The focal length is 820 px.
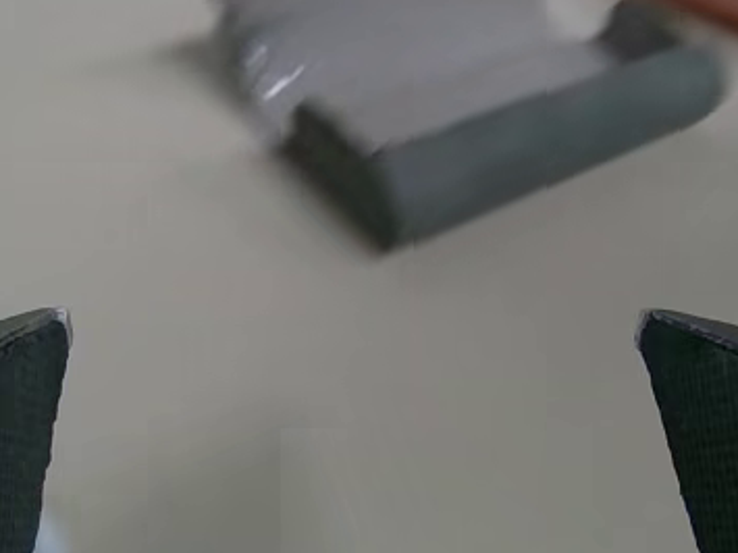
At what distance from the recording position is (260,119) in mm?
288

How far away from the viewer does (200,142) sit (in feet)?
0.902

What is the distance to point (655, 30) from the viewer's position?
1.055 ft

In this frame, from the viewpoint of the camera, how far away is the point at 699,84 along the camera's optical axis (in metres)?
0.304

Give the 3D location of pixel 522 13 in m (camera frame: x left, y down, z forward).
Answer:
(-0.067, -0.115, 0.364)

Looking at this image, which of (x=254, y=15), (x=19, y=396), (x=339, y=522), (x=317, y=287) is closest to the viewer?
(x=19, y=396)

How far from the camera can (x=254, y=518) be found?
0.182 m

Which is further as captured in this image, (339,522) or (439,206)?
(439,206)

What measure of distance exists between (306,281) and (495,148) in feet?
0.248

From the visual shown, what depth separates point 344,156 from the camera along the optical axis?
0.250 meters

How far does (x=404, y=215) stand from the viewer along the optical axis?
24.6cm

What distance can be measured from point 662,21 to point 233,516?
24.9cm

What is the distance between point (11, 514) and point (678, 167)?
28.0 cm

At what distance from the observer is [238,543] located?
0.176 m

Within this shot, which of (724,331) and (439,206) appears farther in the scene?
(439,206)

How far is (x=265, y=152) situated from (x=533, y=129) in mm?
88

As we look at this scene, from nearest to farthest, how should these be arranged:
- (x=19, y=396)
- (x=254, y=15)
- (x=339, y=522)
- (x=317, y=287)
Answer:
1. (x=19, y=396)
2. (x=339, y=522)
3. (x=317, y=287)
4. (x=254, y=15)

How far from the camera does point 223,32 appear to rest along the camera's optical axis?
0.966 feet

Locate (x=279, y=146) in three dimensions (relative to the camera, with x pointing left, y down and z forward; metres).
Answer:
(0.031, -0.044, 0.279)

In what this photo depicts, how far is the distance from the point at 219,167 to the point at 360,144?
53 millimetres

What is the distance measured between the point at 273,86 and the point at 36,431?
229 millimetres

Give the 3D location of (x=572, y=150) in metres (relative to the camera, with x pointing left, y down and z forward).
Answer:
(-0.068, -0.042, 0.284)

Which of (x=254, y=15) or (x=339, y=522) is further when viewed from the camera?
(x=254, y=15)
